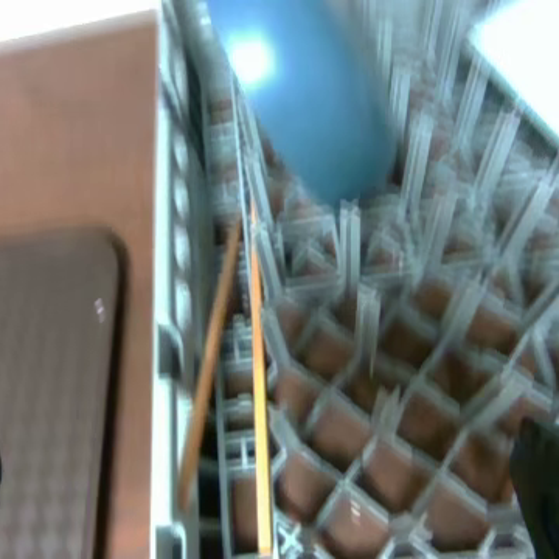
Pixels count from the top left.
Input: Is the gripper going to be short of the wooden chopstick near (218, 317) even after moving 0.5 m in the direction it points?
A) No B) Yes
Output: A
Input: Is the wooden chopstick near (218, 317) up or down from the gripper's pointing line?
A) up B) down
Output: B
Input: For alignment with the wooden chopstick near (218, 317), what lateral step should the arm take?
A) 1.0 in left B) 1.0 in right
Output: A
